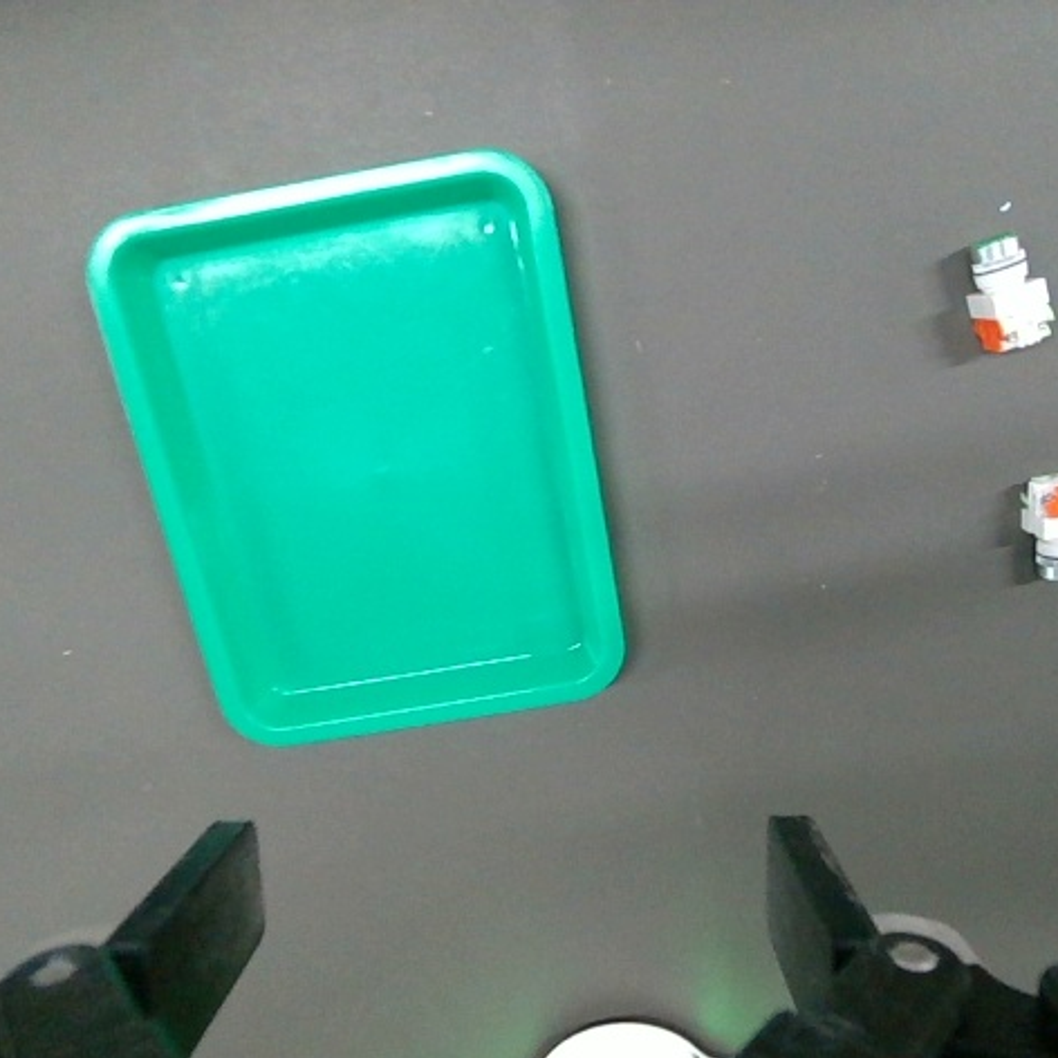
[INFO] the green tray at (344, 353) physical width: 26.4 cm
